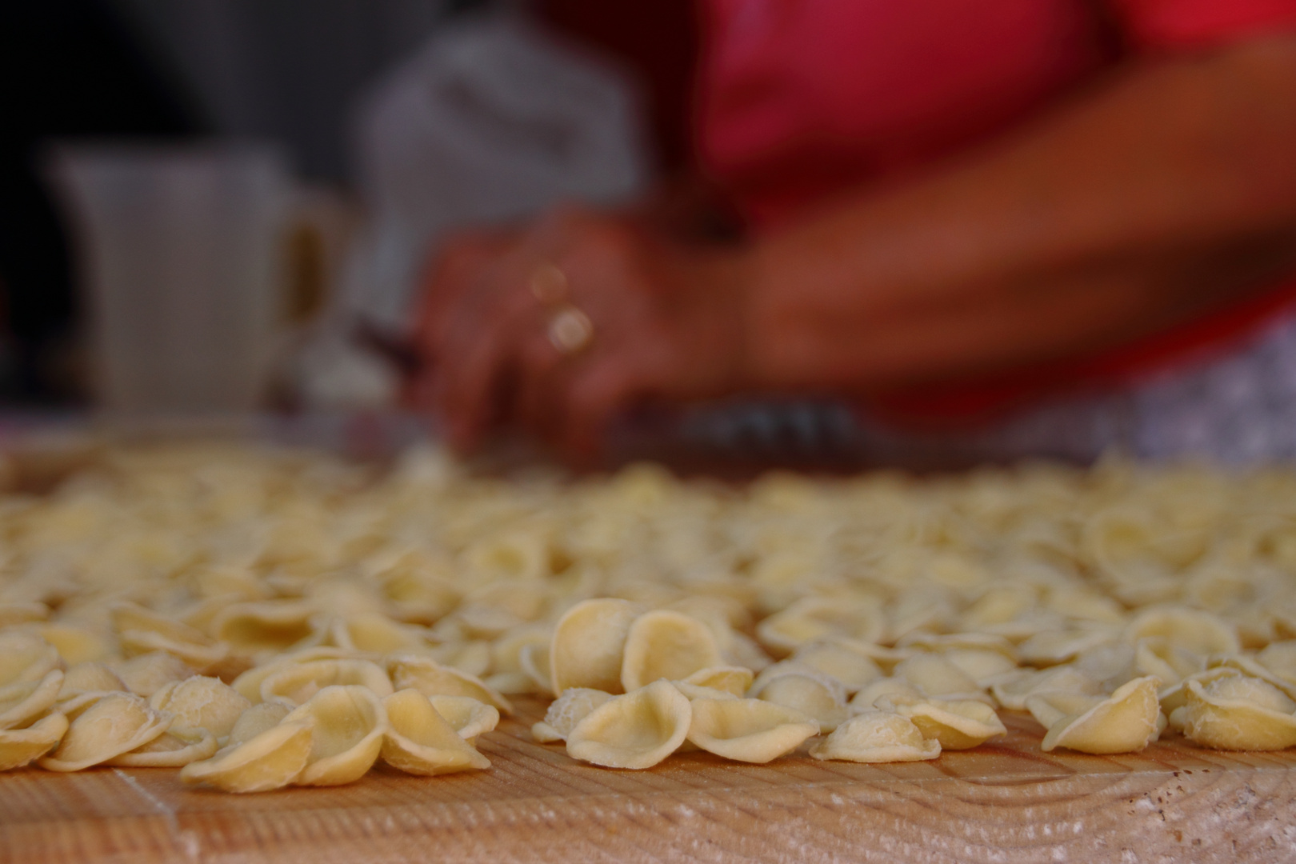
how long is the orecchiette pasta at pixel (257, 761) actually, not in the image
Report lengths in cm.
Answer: 2.1 centimetres
